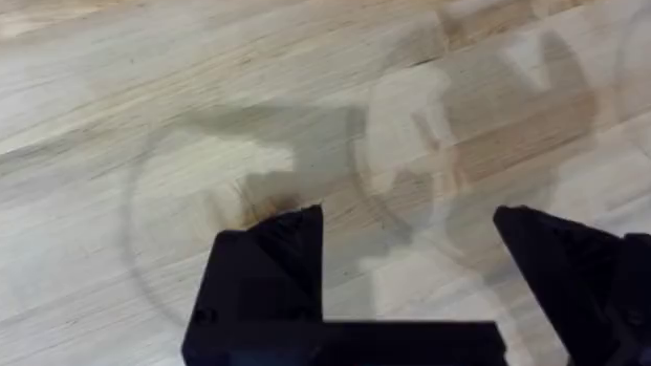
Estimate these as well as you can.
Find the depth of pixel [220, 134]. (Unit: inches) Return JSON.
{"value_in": 14.3}
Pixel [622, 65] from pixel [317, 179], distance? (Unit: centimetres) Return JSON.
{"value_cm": 36.3}
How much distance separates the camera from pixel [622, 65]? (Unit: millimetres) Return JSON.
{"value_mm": 427}
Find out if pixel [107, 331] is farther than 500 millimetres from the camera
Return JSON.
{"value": false}
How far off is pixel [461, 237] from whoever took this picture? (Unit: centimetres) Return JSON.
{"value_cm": 40.6}
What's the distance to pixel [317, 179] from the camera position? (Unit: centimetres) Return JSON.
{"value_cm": 37.9}
